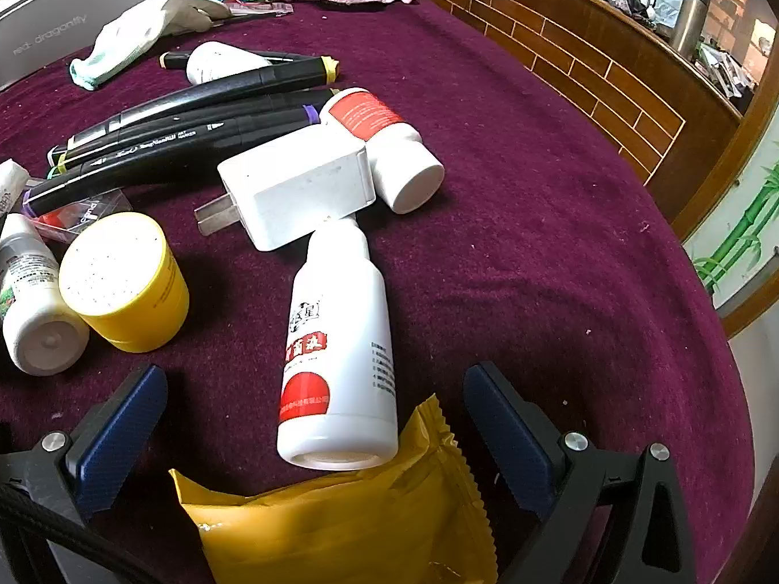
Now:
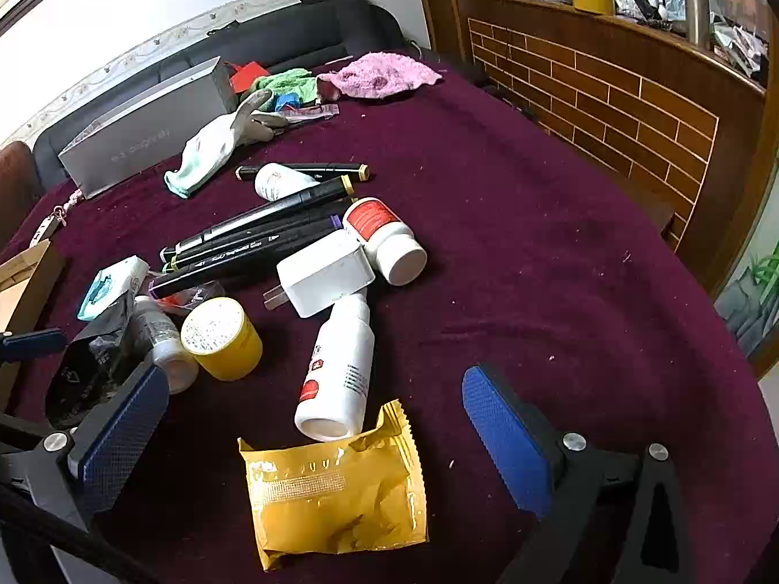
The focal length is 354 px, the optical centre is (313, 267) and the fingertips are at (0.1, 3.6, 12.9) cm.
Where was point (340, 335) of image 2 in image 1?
[344, 289]
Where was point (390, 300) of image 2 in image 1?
[388, 233]
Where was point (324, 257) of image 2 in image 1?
[301, 158]
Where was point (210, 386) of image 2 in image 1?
[103, 361]
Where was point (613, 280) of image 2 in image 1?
[633, 250]
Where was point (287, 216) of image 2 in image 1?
[236, 100]
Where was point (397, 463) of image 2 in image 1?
[454, 498]
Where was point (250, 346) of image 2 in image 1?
[173, 297]
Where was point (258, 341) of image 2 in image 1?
[184, 287]
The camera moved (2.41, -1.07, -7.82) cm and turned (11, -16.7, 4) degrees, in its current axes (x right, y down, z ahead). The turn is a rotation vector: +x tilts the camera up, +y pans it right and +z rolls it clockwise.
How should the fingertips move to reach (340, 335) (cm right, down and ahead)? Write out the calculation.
Match in image 1: (344, 289)
Lens distortion: small
Without the rotation = (344, 289) rotated by (-11, 16.7, -4) degrees = (461, 357)
Parallax in x = 461 − 340 = 121 px
Pixels from centre = 461 − 313 = 148 px
Depth = (focal length × move right − pixels from centre × move ahead) / parallax = (354 × 2.41 − 148 × (-7.82)) / 121 = (853.14 − (-1157.36)) / 121 = 2010.5 / 121 = 16.6 cm
Right of the camera = (x − centre x) × depth / focal length = (340 − 313) × 16.6 / 354 = 1.3 cm
Down from the camera = (y − centre y) × depth / focal length = (335 − 267) × 16.6 / 354 = 3.2 cm
From the fingertips = (right, down, depth) − fingertips = (1.3, 3.2, 16.6) − (0.1, 3.6, 12.9) = (1.2, -0.4, 3.7) cm
If I closed now, would that point be between the fingertips? no
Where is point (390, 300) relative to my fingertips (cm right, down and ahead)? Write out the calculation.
Match in image 1: (388, 233)
Lens distortion: small
Without the rotation = (388, 233) rotated by (-11, 16.7, -4) degrees = (506, 292)
Parallax in x = 506 − 390 = 116 px
Pixels from centre = 506 − 313 = 193 px
Depth = (focal length × move right − pixels from centre × move ahead) / parallax = (354 × 2.41 − 193 × (-7.82)) / 116 = (853.14 − (-1509.26)) / 116 = 2362.4 / 116 = 20.4 cm
Right of the camera = (x − centre x) × depth / focal length = (390 − 313) × 20.4 / 354 = 4.4 cm
Down from the camera = (y − centre y) × depth / focal length = (300 − 267) × 20.4 / 354 = 1.9 cm
From the fingertips = (right, down, depth) − fingertips = (4.4, 1.9, 20.4) − (0.1, 3.6, 12.9) = (4.3, -1.7, 7.5) cm
If I closed now, would that point be between the fingertips? no
